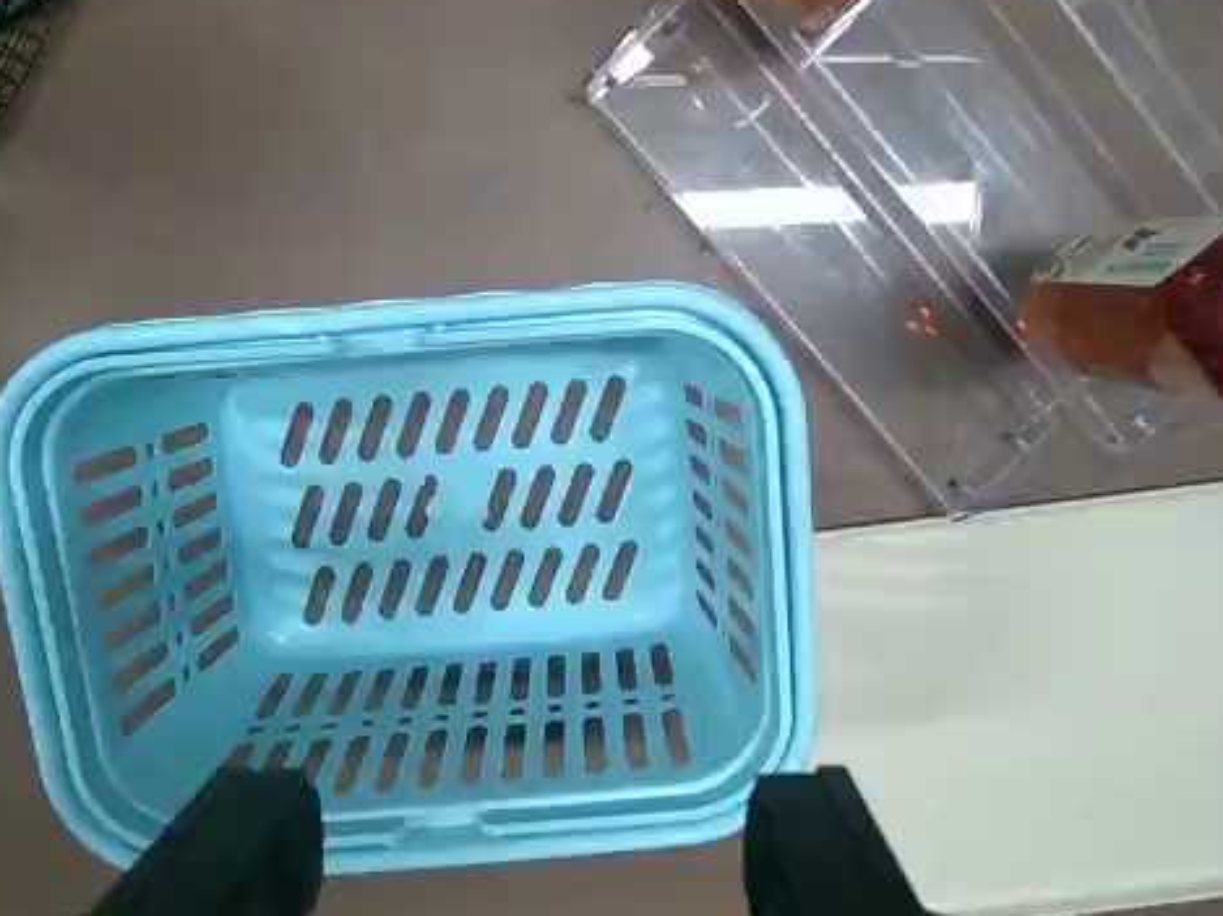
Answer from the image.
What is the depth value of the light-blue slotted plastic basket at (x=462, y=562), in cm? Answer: 58 cm
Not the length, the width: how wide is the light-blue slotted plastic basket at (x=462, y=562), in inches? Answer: 13 in
